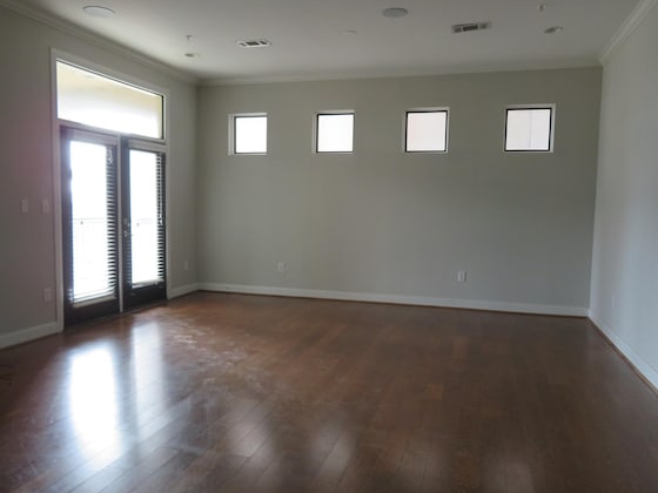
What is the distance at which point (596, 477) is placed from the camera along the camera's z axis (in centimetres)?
242

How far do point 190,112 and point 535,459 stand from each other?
6.13 meters

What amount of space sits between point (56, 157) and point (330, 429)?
366cm

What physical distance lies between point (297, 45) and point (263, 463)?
4.32 metres

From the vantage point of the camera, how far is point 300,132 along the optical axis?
22.4ft

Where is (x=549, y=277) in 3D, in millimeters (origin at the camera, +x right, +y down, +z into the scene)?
(2654, 377, 6091)

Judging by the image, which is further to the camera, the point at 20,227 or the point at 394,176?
the point at 394,176

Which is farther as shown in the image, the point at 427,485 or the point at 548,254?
the point at 548,254

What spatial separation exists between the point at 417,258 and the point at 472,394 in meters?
3.16

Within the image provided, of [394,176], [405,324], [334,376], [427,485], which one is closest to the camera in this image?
[427,485]

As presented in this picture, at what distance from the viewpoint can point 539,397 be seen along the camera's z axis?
11.3ft

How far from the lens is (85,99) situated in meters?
5.12

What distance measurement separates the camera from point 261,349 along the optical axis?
4.41 meters

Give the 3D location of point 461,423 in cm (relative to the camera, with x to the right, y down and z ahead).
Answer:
(79, 105, 299)

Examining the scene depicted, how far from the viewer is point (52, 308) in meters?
4.73

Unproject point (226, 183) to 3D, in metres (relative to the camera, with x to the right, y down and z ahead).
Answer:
(-1.47, -0.90, 7.15)

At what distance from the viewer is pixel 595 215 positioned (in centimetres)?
590

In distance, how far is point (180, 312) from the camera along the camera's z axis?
19.1 ft

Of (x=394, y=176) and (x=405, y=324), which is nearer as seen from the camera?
(x=405, y=324)

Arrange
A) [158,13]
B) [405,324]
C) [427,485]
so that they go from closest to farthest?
[427,485] < [158,13] < [405,324]

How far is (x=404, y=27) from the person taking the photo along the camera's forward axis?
4.74m

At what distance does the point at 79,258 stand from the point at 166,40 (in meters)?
2.43

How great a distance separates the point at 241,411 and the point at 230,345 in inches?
58.1
